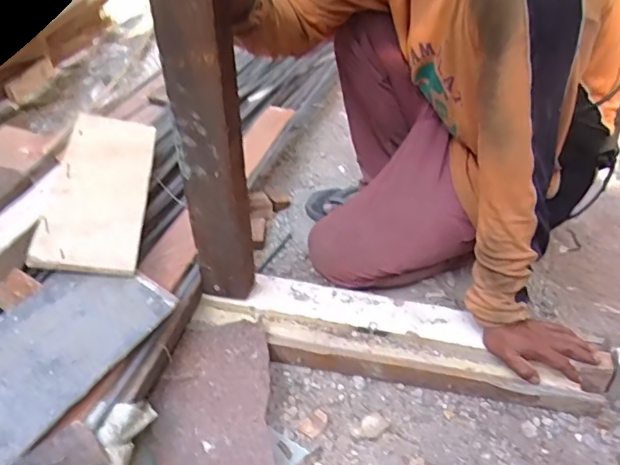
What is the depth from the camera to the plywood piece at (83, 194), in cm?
88.1
